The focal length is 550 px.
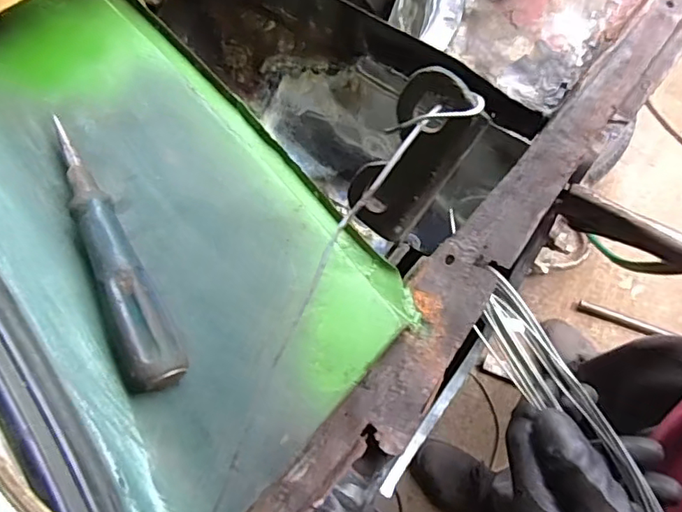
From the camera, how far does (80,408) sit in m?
0.254

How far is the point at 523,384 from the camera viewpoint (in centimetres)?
34.4

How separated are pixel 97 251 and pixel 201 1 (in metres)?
0.273

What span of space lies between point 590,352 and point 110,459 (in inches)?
48.28

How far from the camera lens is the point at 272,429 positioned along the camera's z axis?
10.60 inches

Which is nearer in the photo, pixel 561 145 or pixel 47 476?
pixel 47 476

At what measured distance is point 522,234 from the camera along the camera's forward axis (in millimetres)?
341

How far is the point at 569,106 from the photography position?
0.358 m

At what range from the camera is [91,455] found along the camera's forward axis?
24.7 centimetres

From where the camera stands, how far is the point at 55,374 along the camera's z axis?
25.6cm

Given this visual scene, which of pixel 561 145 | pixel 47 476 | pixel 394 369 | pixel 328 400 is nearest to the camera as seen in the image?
pixel 47 476

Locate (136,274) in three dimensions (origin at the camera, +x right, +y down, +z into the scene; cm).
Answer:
(-9.9, 0.9, 26.5)

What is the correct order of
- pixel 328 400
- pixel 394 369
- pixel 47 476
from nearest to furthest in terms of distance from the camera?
pixel 47 476 < pixel 328 400 < pixel 394 369

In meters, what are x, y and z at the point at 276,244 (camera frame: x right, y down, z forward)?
(-0.035, -0.006, 0.295)

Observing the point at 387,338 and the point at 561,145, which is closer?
the point at 387,338

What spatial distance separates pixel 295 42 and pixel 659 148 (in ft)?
4.564

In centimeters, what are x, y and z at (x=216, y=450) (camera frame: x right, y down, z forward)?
(-6.1, 9.5, 26.6)

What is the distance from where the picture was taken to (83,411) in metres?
0.254

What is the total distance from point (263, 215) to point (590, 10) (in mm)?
311

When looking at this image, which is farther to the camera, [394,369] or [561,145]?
[561,145]

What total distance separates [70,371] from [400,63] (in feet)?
0.986

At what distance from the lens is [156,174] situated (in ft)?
0.996

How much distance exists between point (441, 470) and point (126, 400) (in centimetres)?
111.4
